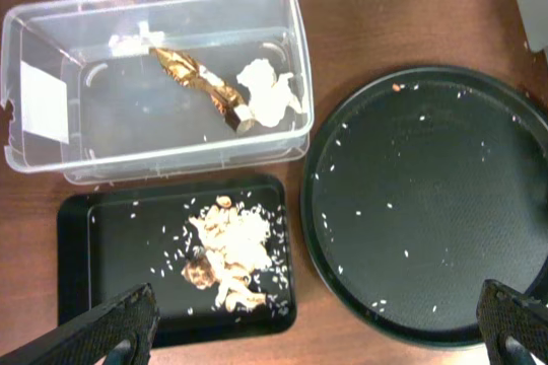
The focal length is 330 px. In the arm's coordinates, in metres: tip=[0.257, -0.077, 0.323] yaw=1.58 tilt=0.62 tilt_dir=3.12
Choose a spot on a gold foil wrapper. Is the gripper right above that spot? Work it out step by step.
Gold foil wrapper: at (188, 71)
Where the gripper would land: (312, 252)
Gap right in the picture ~ -0.164 m
Gap up in the picture ~ 0.228 m
Picture right, in the arm's axes = (cos(yaw), sin(yaw)) = (cos(1.58), sin(1.58)) = (-0.009, 1.000)
Picture up, in the arm's axes = (-sin(yaw), cos(yaw)) = (-1.000, -0.009)
Move = gap right * picture right + gap up * picture up = -0.164 * (-0.009, 1.000) + 0.228 * (-1.000, -0.009) = (-0.227, -0.166) m
Goal = tip + move = (0.257, -0.077) + (-0.227, -0.166) = (0.030, -0.243) m
Distance to move = sqrt((-0.227)**2 + (-0.166)**2) = 0.281 m
Lined up (within 0.02 m)? 0.281 >= 0.02, so no
